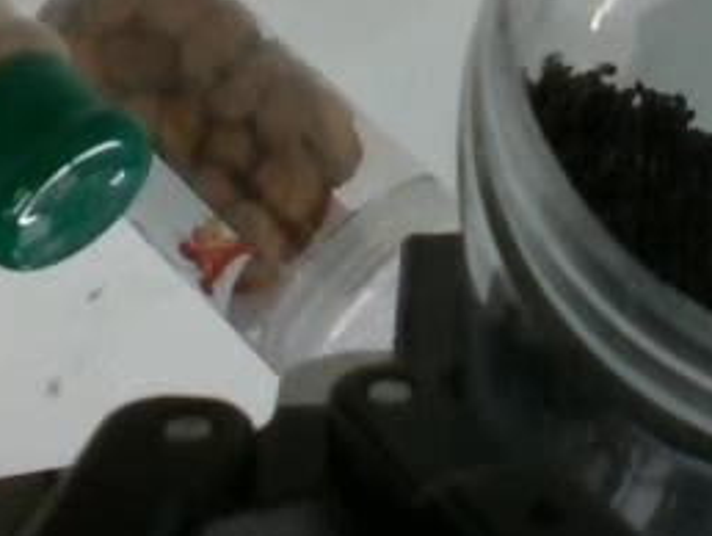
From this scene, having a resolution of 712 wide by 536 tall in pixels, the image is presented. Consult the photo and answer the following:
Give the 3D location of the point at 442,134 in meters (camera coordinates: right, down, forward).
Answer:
(0.036, -0.056, 0.692)

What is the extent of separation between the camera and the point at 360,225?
401mm

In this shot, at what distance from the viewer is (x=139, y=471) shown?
133 mm

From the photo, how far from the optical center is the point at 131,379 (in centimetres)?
64.1

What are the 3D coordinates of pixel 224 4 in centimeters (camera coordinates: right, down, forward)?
(-3.5, -7.0, 44.2)

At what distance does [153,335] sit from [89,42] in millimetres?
216

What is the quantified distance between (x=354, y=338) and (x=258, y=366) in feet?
1.082

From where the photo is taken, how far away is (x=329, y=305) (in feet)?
1.303

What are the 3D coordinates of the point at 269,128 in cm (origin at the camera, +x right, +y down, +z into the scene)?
(-2.2, -3.5, 41.6)

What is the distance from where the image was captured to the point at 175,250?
16.62 inches

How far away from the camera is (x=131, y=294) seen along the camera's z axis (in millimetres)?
590

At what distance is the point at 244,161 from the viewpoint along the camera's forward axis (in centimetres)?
41.2

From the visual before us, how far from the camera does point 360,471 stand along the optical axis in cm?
13.6

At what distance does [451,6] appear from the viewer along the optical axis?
0.609 metres
